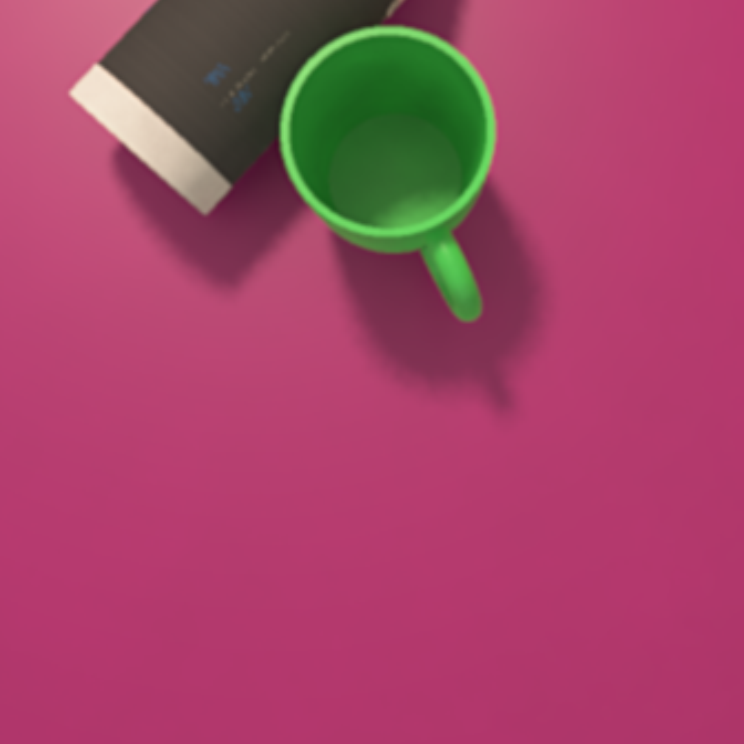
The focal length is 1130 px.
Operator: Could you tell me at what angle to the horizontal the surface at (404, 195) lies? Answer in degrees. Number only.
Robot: 0
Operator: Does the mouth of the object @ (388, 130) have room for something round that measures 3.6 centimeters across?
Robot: yes
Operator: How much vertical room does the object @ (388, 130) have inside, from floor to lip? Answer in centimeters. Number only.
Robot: 8.1
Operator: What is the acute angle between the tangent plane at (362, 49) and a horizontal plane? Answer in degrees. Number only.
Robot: 89
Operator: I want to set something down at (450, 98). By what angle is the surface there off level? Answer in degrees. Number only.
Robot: 85
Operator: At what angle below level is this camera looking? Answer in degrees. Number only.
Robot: 86
